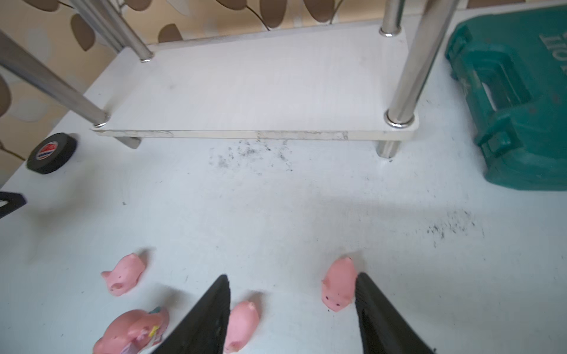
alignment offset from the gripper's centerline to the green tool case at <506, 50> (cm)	right: 29, then up: 11
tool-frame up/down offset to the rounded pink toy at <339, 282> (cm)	down: 11
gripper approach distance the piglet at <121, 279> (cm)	11
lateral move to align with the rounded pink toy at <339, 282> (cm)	right: 6
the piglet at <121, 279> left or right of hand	left
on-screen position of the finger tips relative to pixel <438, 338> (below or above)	above
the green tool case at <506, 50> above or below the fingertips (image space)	above
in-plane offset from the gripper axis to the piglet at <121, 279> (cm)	left: 22, then down: 14
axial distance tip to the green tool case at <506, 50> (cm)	24
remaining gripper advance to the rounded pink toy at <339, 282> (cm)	9
